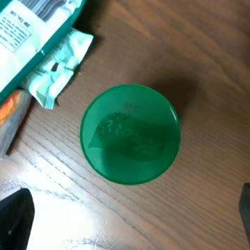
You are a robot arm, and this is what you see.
Operator: In the picture from the camera on the wrist, what's the up/down difference between the green tub at pixel (131, 134) and the gripper's direction line?
Robot: Approximately 10 millimetres up.
Operator: How far in front of the tool tip does the green tub at pixel (131, 134) sit along the gripper's pointing direction, ignoring sideways offset?
Robot: Approximately 48 millimetres.
